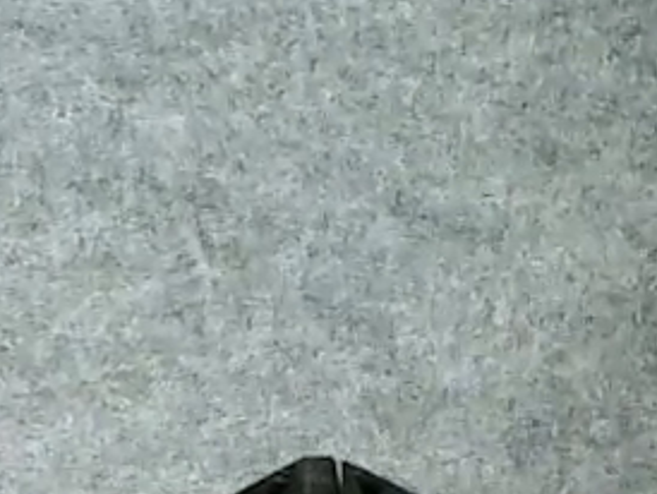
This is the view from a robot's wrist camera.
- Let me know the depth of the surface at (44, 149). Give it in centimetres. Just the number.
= 25.2
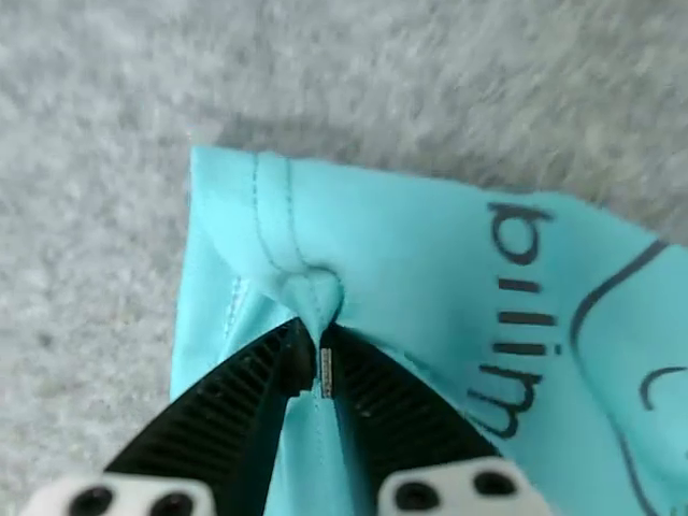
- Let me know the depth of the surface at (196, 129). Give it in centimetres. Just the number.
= 10.5
